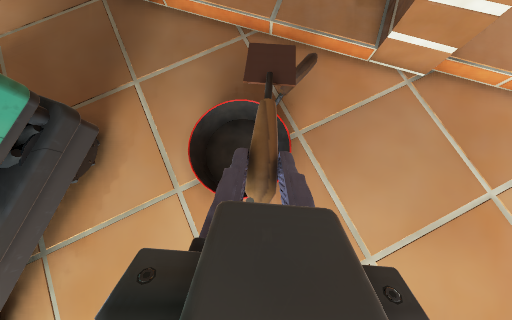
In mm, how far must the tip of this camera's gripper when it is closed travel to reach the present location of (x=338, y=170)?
232

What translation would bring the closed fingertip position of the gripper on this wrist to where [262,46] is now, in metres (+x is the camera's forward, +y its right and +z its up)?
(0.078, 0.002, 0.143)

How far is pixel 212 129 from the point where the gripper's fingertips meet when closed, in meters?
0.22

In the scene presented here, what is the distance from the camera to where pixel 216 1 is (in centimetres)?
39.5

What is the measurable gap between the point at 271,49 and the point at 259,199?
0.20m

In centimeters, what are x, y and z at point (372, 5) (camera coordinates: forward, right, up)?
(38.5, 23.1, 30.7)

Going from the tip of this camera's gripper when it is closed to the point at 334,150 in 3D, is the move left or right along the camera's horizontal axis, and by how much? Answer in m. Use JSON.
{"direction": "right", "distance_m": 0.139}

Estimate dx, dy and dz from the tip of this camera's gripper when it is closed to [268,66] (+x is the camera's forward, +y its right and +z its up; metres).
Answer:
(0.062, 0.009, 0.110)

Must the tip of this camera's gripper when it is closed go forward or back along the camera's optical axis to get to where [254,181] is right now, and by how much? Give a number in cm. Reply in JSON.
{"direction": "back", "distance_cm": 2.3}

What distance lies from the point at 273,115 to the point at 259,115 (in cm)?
1.3

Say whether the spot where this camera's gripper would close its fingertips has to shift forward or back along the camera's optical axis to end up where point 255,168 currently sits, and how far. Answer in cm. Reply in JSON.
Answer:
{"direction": "back", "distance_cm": 1.8}

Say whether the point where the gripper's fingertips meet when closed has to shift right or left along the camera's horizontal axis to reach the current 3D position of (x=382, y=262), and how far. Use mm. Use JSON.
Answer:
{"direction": "right", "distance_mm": 200}

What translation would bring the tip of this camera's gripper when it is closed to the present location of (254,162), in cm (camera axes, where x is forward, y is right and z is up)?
(-1.6, -0.7, -0.3)

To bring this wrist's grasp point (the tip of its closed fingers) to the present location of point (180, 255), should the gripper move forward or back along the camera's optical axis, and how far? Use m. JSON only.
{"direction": "back", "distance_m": 0.110}

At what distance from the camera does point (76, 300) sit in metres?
0.31

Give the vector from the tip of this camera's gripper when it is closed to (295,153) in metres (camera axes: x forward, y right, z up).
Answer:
(0.190, 0.067, 0.011)

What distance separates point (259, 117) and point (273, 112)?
14 mm

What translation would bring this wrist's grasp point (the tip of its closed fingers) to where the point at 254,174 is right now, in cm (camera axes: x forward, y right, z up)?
(-2.0, -0.7, -1.3)

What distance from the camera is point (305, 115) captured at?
1.230 ft

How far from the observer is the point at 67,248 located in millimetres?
331
